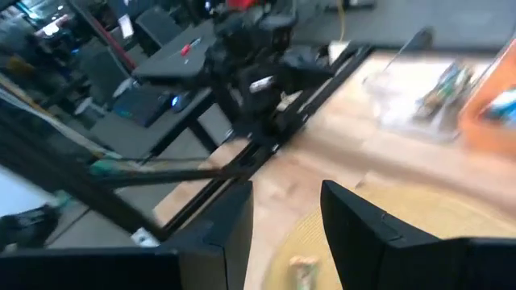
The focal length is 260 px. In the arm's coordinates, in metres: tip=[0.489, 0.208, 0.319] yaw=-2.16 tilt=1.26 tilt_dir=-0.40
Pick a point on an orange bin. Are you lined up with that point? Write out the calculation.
Orange bin: at (489, 137)
Spot straight below the gripper: below the image
Offset right in the image ≈ 0.201 m
Offset up in the image ≈ 0.230 m
Image right, in the arm's axes = (cos(yaw), sin(yaw)) = (cos(-2.16), sin(-2.16)) = (-0.556, -0.831)
Image up, in the arm's axes = (-sin(yaw), cos(yaw)) = (0.831, -0.556)
Move = offset right * image right + offset up * image up = 0.201 * (-0.556, -0.831) + 0.230 * (0.831, -0.556) = (0.079, -0.295) m
Target = tip + move = (0.489, 0.208) + (0.079, -0.295) = (0.568, -0.087) m
Distance to move = sqrt(0.079^2 + (-0.295)^2) = 0.305 m
Lined up (within 0.02 m)? 0.305 >= 0.02, so no
